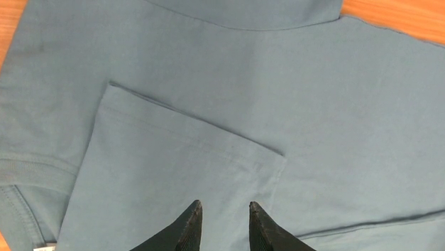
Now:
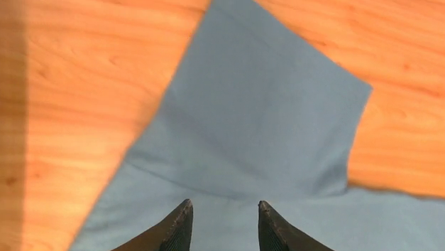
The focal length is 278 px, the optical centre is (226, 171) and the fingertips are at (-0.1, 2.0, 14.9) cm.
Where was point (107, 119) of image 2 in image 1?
out of view
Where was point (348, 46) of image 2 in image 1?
out of view
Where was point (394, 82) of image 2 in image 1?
out of view
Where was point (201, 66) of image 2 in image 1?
out of view
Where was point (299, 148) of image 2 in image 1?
out of view
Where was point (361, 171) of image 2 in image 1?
[357, 0]
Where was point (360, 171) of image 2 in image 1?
[356, 1]
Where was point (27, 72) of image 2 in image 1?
out of view
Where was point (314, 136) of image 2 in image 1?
out of view
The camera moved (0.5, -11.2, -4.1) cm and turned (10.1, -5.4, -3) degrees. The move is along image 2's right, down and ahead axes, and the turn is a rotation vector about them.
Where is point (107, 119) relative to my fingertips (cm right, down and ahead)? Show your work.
Same point in image 1: out of view, so can't triangulate
Depth ≈ 25.0 cm
Right of the camera = (x - centre x) * depth / focal length = (107 - 226) * 25.0 / 278 = -10.7 cm
Down from the camera = (y - centre y) * depth / focal length = (119 - 171) * 25.0 / 278 = -4.7 cm
From the fingertips = (right, down, depth) - fingertips = (-10.7, -4.7, 25.0) - (-0.1, 2.0, 14.9) = (-10.6, -6.7, 10.1) cm
Between the fingers? no
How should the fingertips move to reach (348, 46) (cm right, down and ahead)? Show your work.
Same point in image 1: out of view, so can't triangulate
Depth ≈ 28.3 cm
Right of the camera ≈ 12.6 cm
Down from the camera ≈ -12.8 cm
From the fingertips = (right, down, depth) - fingertips = (12.6, -12.8, 28.3) - (-0.1, 2.0, 14.9) = (12.7, -14.8, 13.4) cm
Between the fingers? no
